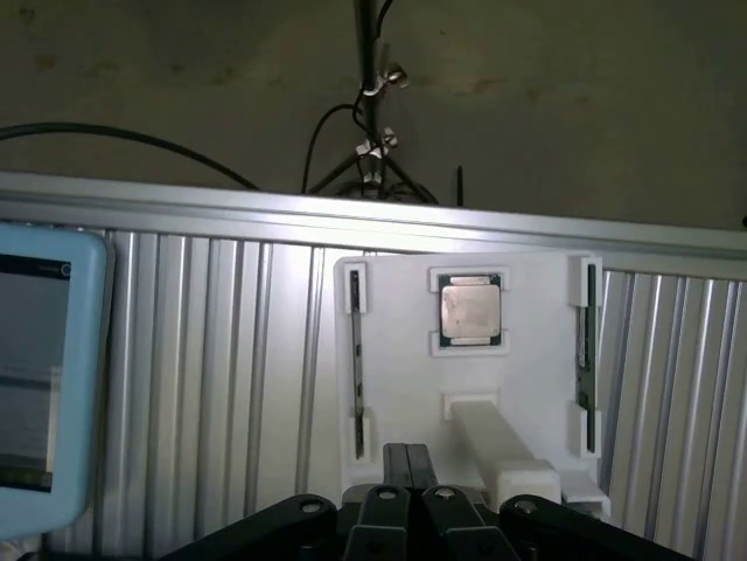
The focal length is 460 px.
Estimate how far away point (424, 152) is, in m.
1.183
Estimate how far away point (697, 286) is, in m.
0.351
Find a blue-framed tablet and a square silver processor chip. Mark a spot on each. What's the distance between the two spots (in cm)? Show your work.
Blue-framed tablet: at (55, 275), depth ~ 31.4 cm
Square silver processor chip: at (470, 298), depth ~ 32.9 cm
Offset across the image ~ 29.0 cm
Depth offset = 32.9 - 31.4 = 1.5 cm
Total distance = sqrt(offset across the image**2 + depth offset**2) = sqrt(29.0**2 + 1.5**2) = 29.0 cm
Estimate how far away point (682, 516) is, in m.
0.360
